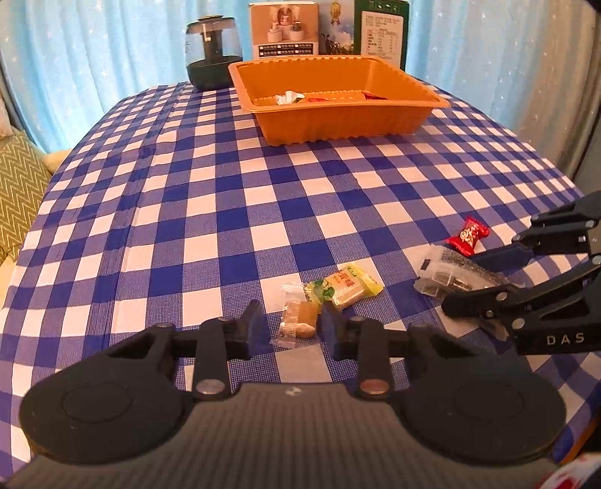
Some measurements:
Seen from the camera, the point at (510, 155) lies at a depth of 0.338 m.
The green box @ (379, 28) has a depth from the camera of 0.398 m.
Measured from the camera, the orange tray @ (338, 112) is 0.297 m away.
From the look of it, the white box @ (284, 28) is 0.439 m from the camera.
Out of the point at (502, 229) and the yellow-green wrapped snack @ (347, 285), the one further from the camera is the point at (502, 229).
The distance separating the white box @ (284, 28) and the green box @ (379, 28) is roughly 0.186 m.
